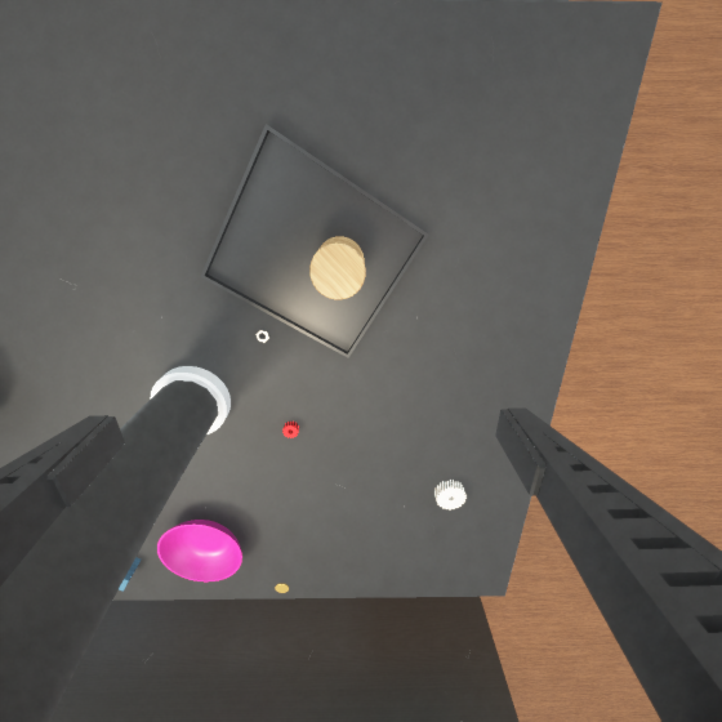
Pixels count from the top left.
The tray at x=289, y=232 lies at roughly 0.371 m from the camera.
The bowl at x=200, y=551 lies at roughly 0.560 m from the camera.
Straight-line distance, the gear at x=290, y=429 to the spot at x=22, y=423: 0.344 m.
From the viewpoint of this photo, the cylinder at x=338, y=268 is 0.325 m away.
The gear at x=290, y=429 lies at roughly 0.473 m from the camera.
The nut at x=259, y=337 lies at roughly 0.417 m from the camera.
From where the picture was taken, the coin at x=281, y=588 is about 0.603 m away.
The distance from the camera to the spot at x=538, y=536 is 1.470 m.
